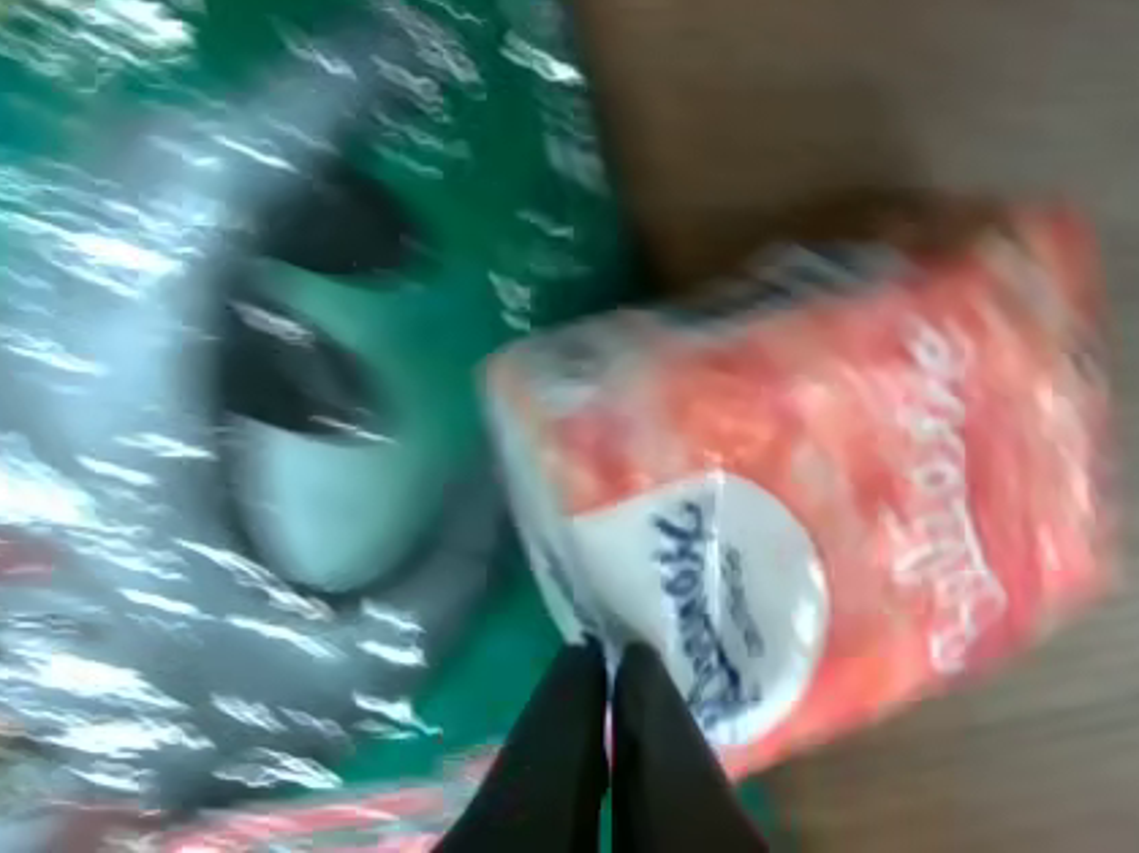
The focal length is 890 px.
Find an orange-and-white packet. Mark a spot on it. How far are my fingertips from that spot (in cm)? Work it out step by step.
Where the fingertips would meet: at (607, 684), depth ≈ 9.5 cm
Orange-and-white packet: at (808, 446), depth ≈ 9.5 cm
Ahead = object depth − fingertip depth = 9.5 − 9.5 = 0.0 cm
Right of the fingertips ≈ 2.2 cm
Down from the fingertips ≈ -2.6 cm
Total distance = √(ahead² + right² + down²) = √(0.0² + 2.2² + (-2.6)²) = 3.4 cm
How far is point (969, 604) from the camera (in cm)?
10.6
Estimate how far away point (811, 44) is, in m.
0.12
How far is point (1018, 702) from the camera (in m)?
0.16
